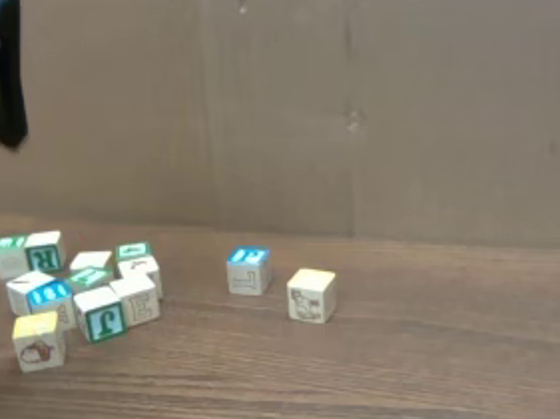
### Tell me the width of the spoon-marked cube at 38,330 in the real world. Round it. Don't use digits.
three centimetres

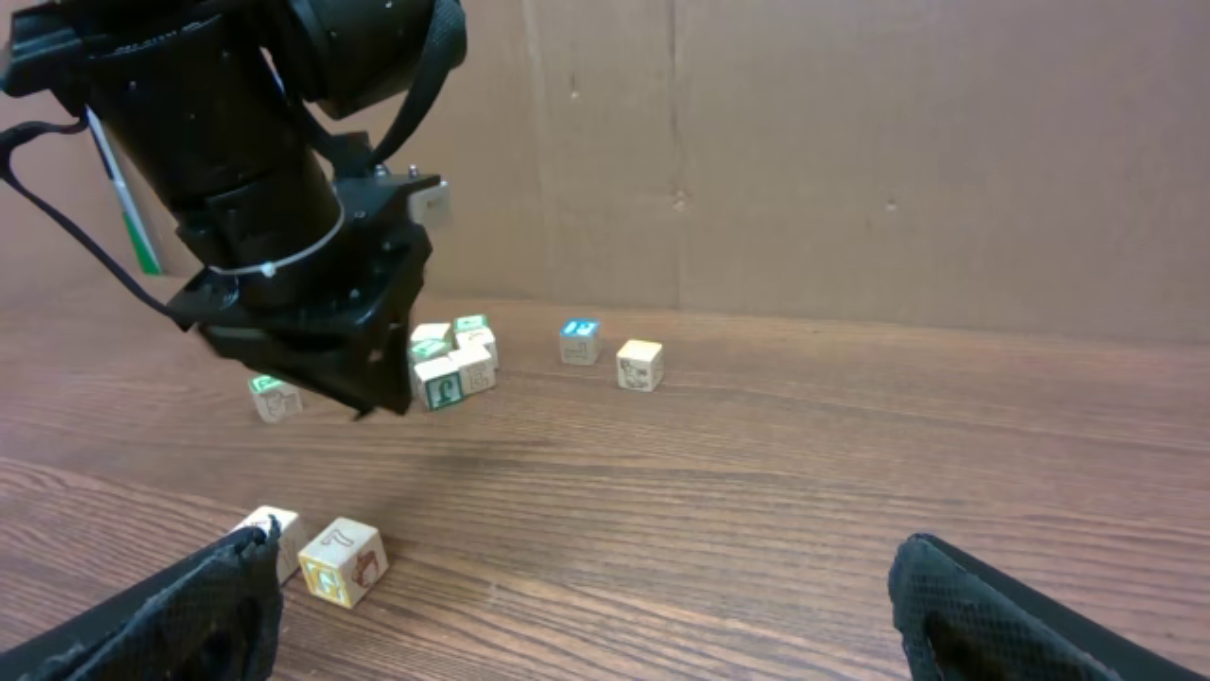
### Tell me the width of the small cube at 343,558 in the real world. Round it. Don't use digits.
five centimetres

